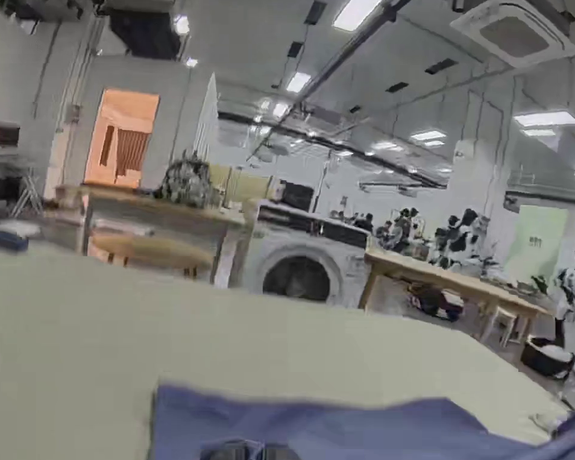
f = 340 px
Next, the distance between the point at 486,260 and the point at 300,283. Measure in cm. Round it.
378 centimetres.
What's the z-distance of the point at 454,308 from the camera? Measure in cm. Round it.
430 centimetres.
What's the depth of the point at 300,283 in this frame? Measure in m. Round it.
1.74 metres.
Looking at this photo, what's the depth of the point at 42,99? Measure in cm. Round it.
473 centimetres.
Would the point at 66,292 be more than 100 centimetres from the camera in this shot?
Nope.
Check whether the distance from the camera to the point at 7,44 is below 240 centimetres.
Nope.
